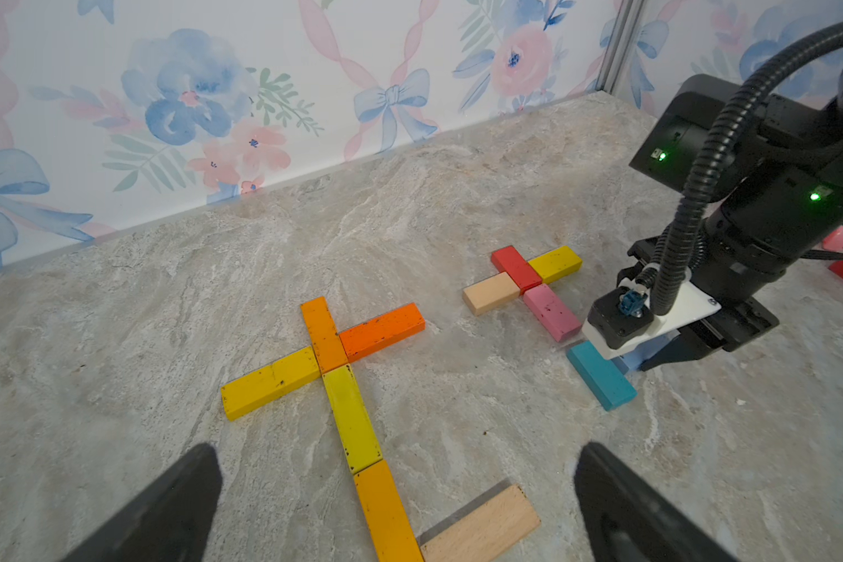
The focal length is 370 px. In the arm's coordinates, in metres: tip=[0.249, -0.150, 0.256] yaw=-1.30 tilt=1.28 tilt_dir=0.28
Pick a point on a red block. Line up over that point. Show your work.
Red block: at (514, 266)
Spot straight below the gripper: below the picture
Gap right in the picture ≈ 0.130 m
Gap up in the picture ≈ 0.275 m
Picture right, in the arm's axes = (cos(yaw), sin(yaw)) = (cos(-1.30), sin(-1.30)) = (0.267, -0.964)
Picture up, in the arm's axes = (-sin(yaw), cos(yaw)) = (0.964, 0.267)
Move = gap right × picture right + gap up × picture up = 0.130 × (0.267, -0.964) + 0.275 × (0.964, 0.267) = (0.300, -0.052) m
Goal = tip + move = (0.249, -0.150) + (0.300, -0.052) = (0.549, -0.202) m
Length of the move = √(0.300² + (-0.052)²) = 0.304 m
Lined up before moving (within 0.02 m)? 0.304 ≥ 0.02, so no
